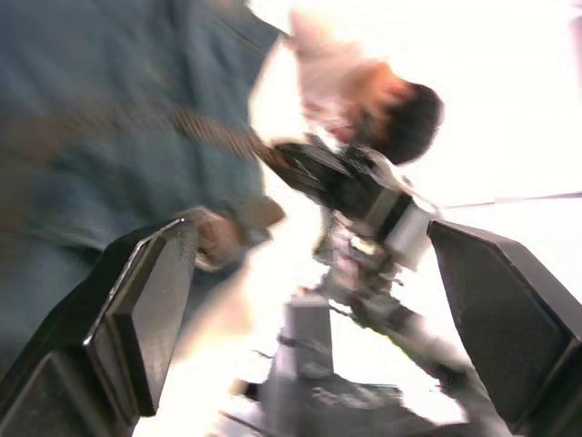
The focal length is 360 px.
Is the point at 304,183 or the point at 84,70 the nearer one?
the point at 84,70

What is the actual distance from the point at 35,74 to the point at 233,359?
0.286 metres

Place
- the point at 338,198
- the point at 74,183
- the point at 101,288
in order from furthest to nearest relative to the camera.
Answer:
1. the point at 338,198
2. the point at 74,183
3. the point at 101,288

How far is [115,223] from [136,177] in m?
0.034

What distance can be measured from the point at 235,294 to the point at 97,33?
24.7cm

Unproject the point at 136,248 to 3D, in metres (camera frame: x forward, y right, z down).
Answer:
(0.070, -0.030, 0.006)

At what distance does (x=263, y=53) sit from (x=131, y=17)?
24.5cm

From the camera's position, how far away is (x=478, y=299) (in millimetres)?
77

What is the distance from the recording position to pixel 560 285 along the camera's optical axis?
6.5 centimetres

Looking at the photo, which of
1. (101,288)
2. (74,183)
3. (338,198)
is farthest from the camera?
(338,198)

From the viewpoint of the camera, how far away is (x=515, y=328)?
66mm

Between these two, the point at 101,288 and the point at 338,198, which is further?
the point at 338,198

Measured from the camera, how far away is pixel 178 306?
3.49 inches

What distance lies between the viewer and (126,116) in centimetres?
21.8

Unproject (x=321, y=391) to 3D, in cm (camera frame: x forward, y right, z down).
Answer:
(41.9, 3.6, 20.3)

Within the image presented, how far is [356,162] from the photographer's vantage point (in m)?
0.256

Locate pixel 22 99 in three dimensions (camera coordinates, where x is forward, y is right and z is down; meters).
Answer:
(0.157, -0.118, -0.052)

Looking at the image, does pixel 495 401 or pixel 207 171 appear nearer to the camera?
pixel 495 401

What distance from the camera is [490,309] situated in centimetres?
7.3

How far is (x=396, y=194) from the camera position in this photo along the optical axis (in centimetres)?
24.5

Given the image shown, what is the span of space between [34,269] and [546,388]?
18.8 cm

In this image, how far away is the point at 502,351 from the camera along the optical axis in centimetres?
6.9

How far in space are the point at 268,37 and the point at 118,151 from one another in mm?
335
